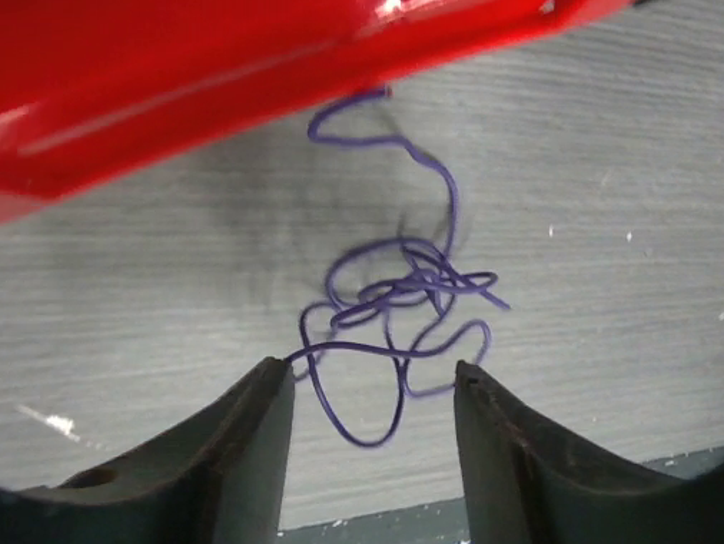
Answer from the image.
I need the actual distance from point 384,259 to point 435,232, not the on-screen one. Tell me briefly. The distance is about 1.7 centimetres.
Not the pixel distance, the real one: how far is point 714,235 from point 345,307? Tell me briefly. About 14.4 centimetres, straight-line.
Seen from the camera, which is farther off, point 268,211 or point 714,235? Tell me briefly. Looks like point 714,235.
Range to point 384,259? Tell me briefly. Roughly 16.9 centimetres.
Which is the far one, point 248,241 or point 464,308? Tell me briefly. Point 464,308 is the more distant one.
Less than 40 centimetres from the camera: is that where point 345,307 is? Yes.
